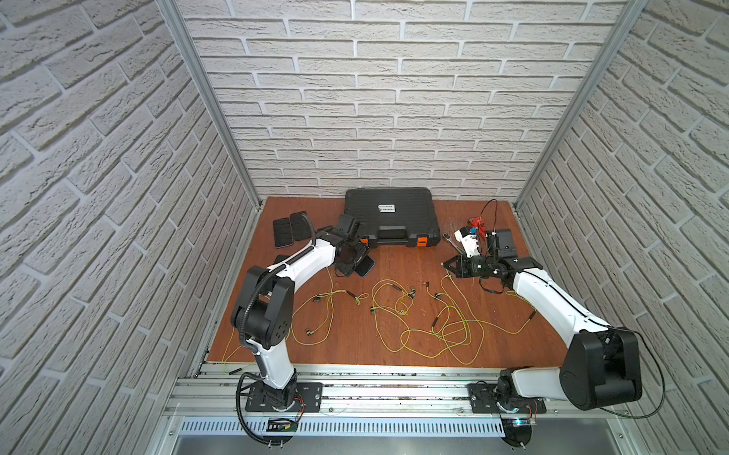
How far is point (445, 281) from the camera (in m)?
0.99
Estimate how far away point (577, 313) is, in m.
0.48
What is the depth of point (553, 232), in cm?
104.2
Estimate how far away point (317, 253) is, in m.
0.61
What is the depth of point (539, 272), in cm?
59.0
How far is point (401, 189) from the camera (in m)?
1.20
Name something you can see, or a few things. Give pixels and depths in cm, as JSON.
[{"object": "purple-edged smartphone", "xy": [282, 233], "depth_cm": 111.2}, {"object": "black plastic tool case", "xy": [396, 216], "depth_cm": 110.7}]
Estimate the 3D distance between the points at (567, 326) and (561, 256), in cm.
63.2
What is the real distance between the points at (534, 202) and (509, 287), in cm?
71.3
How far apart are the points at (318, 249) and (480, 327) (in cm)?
58.8
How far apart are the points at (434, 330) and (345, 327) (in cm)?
28.5
